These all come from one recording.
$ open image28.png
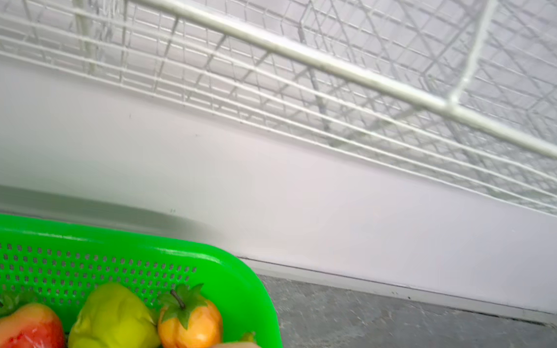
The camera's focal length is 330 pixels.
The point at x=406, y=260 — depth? The point at x=406, y=260 sits about 0.514 m away.
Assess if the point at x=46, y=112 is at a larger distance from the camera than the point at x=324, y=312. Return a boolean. False
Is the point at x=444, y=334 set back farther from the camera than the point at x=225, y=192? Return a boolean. True
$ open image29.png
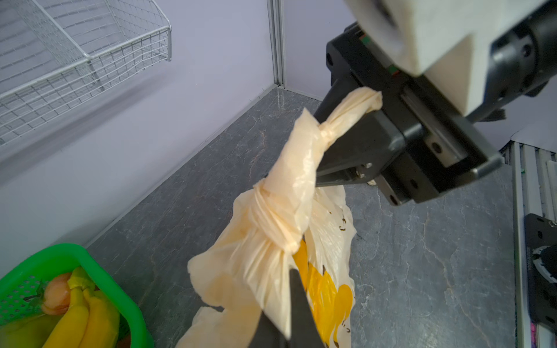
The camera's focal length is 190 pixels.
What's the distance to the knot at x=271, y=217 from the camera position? About 0.082 m from the camera.
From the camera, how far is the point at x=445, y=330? The point at x=445, y=330 sits about 0.297 m away.
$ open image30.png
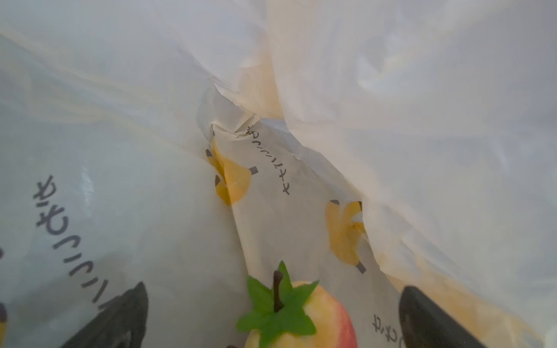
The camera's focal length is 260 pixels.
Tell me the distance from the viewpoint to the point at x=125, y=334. It's about 0.083 m away.
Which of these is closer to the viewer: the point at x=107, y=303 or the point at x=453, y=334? Pretty sure it's the point at x=453, y=334.
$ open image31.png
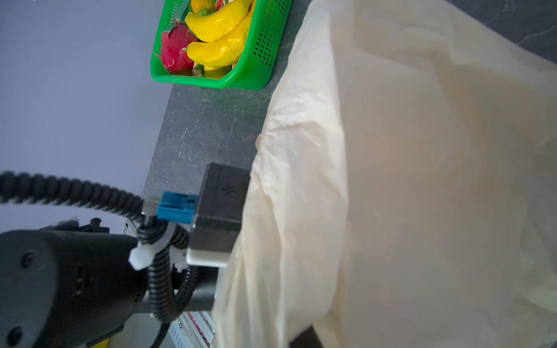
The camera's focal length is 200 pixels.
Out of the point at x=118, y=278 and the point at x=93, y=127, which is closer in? The point at x=118, y=278 is closer.
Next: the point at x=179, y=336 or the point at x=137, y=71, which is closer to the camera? The point at x=179, y=336 is closer to the camera.
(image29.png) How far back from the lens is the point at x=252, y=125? I'd say 0.613 m.
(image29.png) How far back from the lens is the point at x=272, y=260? Roughly 0.075 m from the viewpoint.
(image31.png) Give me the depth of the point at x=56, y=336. Maybe 0.086 m.
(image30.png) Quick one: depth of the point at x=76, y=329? Around 0.106 m.
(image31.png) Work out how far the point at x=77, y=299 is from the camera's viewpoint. Close to 0.093 m.
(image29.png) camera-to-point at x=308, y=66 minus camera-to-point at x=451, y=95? It's 0.611 m deeper.
